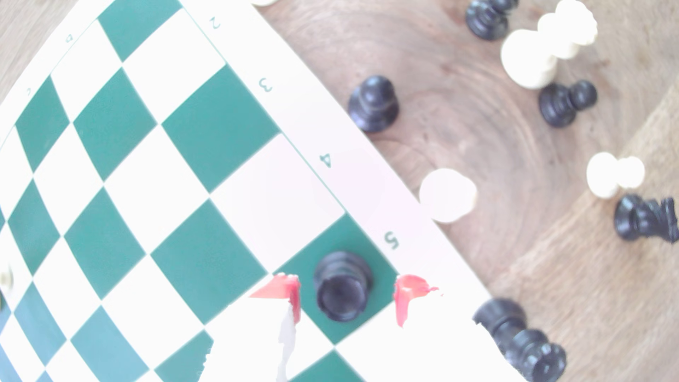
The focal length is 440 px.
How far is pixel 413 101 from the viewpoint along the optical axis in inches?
6.33

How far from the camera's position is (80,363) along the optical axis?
15.8cm

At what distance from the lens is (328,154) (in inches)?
6.28

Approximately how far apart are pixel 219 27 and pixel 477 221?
13.0 cm

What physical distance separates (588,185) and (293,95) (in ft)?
0.414

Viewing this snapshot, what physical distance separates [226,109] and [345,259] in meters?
0.073

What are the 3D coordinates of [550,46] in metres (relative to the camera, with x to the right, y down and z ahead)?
(0.066, -0.053, 0.127)

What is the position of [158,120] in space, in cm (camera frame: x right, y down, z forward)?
(-8.1, -3.2, 15.9)

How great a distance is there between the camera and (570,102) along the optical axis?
0.459ft

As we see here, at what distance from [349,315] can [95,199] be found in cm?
12.1

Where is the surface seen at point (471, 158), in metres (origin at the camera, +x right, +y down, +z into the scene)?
(0.044, -0.016, 0.161)

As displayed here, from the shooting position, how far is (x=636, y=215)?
147 millimetres

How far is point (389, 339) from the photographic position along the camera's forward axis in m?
0.160

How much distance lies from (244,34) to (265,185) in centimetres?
6.2

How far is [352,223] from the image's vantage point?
0.160 m

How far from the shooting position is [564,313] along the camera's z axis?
16.1 centimetres

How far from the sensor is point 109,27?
0.158 m

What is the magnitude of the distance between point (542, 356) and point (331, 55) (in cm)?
13.1
